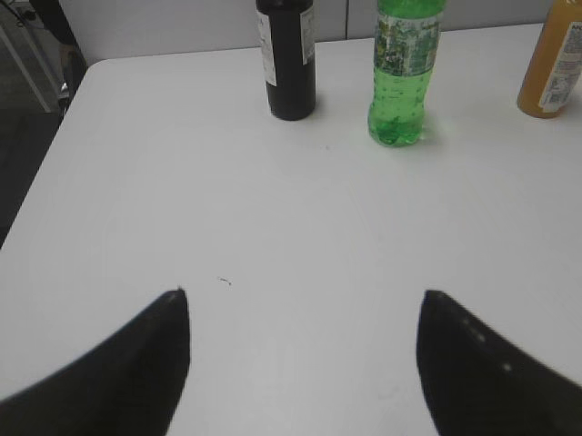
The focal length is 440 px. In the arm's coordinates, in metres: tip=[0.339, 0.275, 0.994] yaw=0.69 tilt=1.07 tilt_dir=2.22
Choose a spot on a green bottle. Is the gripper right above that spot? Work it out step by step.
Green bottle: pixel (409, 23)
Where the gripper would land: below the picture
Gap right in the picture ≈ 0.098 m
Gap up in the picture ≈ 0.310 m
Picture right, in the arm's axes = (cos(yaw), sin(yaw)) = (cos(0.69), sin(0.69)) = (0.771, 0.637)
Picture up, in the arm's axes = (-sin(yaw), cos(yaw)) = (-0.637, 0.771)
Move = gap right × picture right + gap up × picture up = 0.098 × (0.771, 0.637) + 0.310 × (-0.637, 0.771) = (-0.122, 0.301) m
New position = tip + move = (0.339, 0.275) + (-0.122, 0.301) = (0.217, 0.576) m
Length of the move = √((-0.122)² + 0.301²) = 0.325 m
Lined up (within 0.02 m)? 0.325 ≥ 0.02, so no
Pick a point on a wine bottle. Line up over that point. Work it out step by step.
Wine bottle: pixel (285, 20)
Where the gripper would land: below the picture
Gap right in the picture ≈ -0.006 m
Gap up in the picture ≈ 0.365 m
Picture right, in the arm's axes = (cos(yaw), sin(yaw)) = (cos(0.69), sin(0.69)) = (0.771, 0.637)
Picture up, in the arm's axes = (-sin(yaw), cos(yaw)) = (-0.637, 0.771)
Move = gap right × picture right + gap up × picture up = -0.006 × (0.771, 0.637) + 0.365 × (-0.637, 0.771) = (-0.237, 0.278) m
New position = tip + move = (0.339, 0.275) + (-0.237, 0.278) = (0.102, 0.553) m
Length of the move = √((-0.237)² + 0.278²) = 0.365 m
Lined up before the move (within 0.02 m)? 0.365 ≥ 0.02, so no
